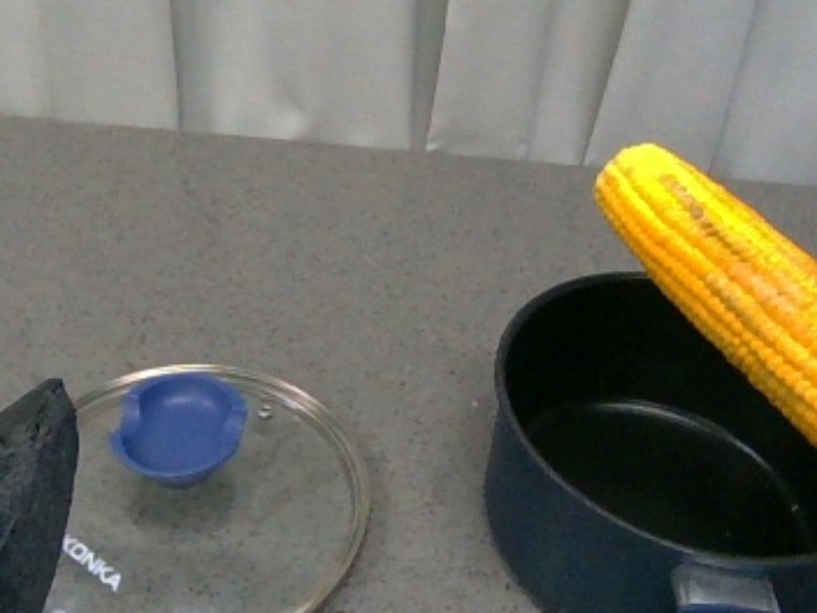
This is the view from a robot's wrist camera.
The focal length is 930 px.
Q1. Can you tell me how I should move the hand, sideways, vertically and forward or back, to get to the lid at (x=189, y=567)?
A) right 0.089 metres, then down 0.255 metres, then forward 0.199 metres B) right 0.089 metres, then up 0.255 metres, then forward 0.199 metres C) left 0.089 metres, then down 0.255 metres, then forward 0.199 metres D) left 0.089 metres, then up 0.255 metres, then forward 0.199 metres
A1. C

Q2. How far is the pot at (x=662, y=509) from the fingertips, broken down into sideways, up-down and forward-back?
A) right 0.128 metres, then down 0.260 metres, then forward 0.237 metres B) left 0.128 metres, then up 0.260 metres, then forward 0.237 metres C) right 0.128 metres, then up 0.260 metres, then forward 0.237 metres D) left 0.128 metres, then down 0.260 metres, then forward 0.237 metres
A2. A

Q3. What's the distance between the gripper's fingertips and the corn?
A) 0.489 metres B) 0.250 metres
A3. B

